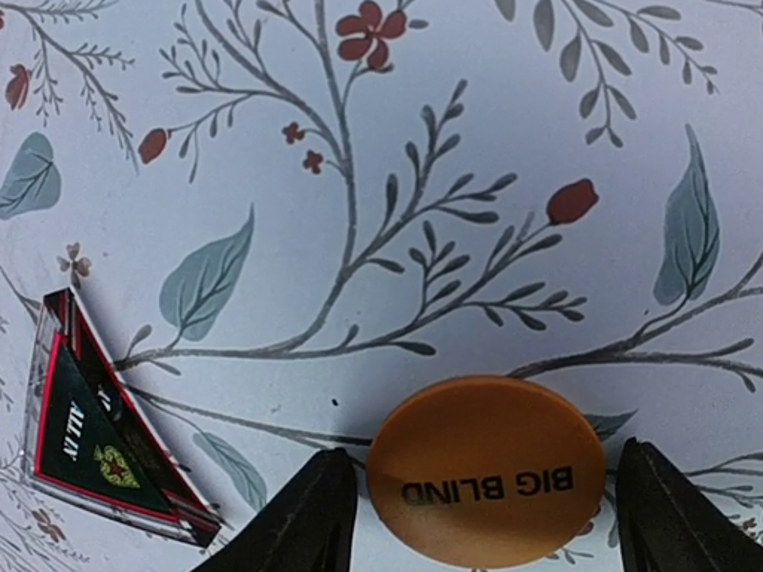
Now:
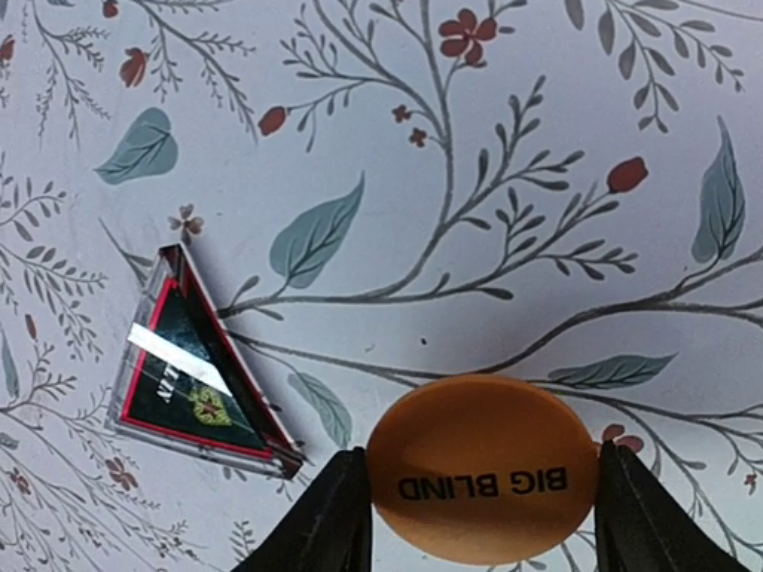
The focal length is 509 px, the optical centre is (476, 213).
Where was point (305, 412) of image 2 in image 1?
[216, 474]
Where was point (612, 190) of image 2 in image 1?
[552, 221]
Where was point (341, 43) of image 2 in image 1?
[224, 50]
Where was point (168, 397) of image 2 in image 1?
[75, 455]
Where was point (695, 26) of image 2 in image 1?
[656, 12]
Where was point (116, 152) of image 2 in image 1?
[5, 183]
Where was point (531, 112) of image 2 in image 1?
[450, 126]
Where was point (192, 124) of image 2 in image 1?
[74, 150]
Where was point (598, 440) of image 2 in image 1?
hidden
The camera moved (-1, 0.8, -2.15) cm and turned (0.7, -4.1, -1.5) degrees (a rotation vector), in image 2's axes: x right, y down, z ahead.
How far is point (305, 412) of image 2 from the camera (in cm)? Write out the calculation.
Match in image 1: (216, 474)
Lens distortion: too large to triangulate
Estimated depth ≈ 12.2 cm
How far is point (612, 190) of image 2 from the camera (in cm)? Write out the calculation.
Match in image 1: (552, 221)
Lens distortion: small
Without the rotation = (552, 221) rotated by (-0.7, 4.1, 1.5) degrees = (589, 230)
Shift in y = 230 - 190 = 40 px
Pixels from centre = 230 - 213 = 17 px
Depth = (focal length × move down - pixels from centre × move ahead) / shift = (509 × 0.8 - 17 × (-2.15)) / 40 = (407.2 - (-36.55)) / 40 = 443.75 / 40 = 11.1 cm
